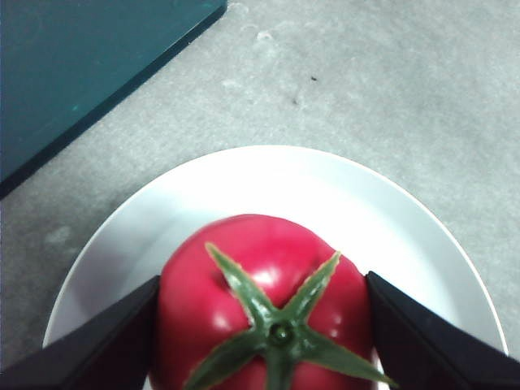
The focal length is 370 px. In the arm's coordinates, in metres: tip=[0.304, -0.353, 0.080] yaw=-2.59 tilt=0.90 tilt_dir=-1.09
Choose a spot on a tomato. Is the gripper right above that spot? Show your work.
Tomato: at (260, 276)
Spot straight below the gripper: (269, 284)
Error right in the image ≈ -0.004 m
Error up in the image ≈ 0.000 m
Image right, in the arm's axes = (cos(yaw), sin(yaw)) = (cos(-2.59), sin(-2.59)) = (-0.852, -0.524)
Image up, in the arm's axes = (-sin(yaw), cos(yaw)) = (0.524, -0.852)
Move = error right · image right + error up · image up = -0.004 · (-0.852, -0.524) + 0.000 · (0.524, -0.852) = (0.003, 0.002) m
New position = tip + move = (0.304, -0.353) + (0.003, 0.002) = (0.307, -0.351) m
Length of the move = √(0.003² + 0.002²) = 0.004 m
Lined up (within 0.02 m)? 0.004 < 0.02, so yes
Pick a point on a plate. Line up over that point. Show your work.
Plate: at (324, 186)
Spot straight below the gripper: (269, 284)
Error right in the image ≈ 0.033 m
Error up in the image ≈ 0.068 m
Image right, in the arm's axes = (cos(yaw), sin(yaw)) = (cos(-2.59), sin(-2.59)) = (-0.852, -0.524)
Image up, in the arm's axes = (-sin(yaw), cos(yaw)) = (0.524, -0.852)
Move = error right · image right + error up · image up = 0.033 · (-0.852, -0.524) + 0.068 · (0.524, -0.852) = (0.008, -0.075) m
New position = tip + move = (0.304, -0.353) + (0.008, -0.075) = (0.312, -0.428) m
Length of the move = √(0.008² + (-0.075)²) = 0.075 m
Lined up before the move (within 0.02 m)? 0.075 ≥ 0.02, so no
